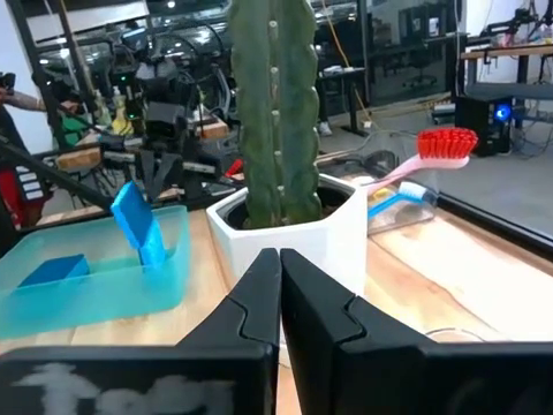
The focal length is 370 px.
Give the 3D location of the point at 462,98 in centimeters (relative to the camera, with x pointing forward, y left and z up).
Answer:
(344.4, -165.5, 97.4)

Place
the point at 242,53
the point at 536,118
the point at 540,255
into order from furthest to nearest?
the point at 536,118
the point at 540,255
the point at 242,53

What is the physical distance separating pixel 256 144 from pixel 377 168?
528 mm

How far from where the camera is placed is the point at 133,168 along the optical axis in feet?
1.848

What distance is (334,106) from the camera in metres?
5.007

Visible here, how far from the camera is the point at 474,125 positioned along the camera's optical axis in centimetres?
334.6

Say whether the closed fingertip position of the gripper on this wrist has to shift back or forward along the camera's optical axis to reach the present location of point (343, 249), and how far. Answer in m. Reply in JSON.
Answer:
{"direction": "forward", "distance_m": 0.189}

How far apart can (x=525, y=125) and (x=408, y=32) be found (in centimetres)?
234.1

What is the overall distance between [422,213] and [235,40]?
41.5cm

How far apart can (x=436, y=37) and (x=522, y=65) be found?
4.846 feet

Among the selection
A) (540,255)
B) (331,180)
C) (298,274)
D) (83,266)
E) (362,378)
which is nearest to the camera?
(362,378)

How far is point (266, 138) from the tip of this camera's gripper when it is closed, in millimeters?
196

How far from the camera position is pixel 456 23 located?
4286 millimetres

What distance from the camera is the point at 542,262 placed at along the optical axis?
0.433 m

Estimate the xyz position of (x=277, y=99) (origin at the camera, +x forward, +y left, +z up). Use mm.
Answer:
(279, 0, 80)

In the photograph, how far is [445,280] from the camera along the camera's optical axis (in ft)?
1.397

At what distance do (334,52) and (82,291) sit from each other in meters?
5.156

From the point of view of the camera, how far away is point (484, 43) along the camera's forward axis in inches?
156.30

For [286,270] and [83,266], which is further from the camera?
[83,266]

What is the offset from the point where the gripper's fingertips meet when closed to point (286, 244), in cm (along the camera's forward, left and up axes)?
(17.1, -0.4, -1.0)

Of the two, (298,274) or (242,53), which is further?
(242,53)

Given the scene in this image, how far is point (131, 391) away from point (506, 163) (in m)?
3.595

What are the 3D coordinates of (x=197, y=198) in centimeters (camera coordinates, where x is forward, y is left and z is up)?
(75.2, 16.1, 1.8)

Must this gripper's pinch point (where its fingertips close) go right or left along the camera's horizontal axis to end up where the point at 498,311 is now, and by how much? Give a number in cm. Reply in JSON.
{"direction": "right", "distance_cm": 20.7}

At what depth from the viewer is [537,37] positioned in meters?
3.353

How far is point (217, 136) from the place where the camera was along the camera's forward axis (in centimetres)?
171.9

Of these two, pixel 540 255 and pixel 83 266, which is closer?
pixel 540 255
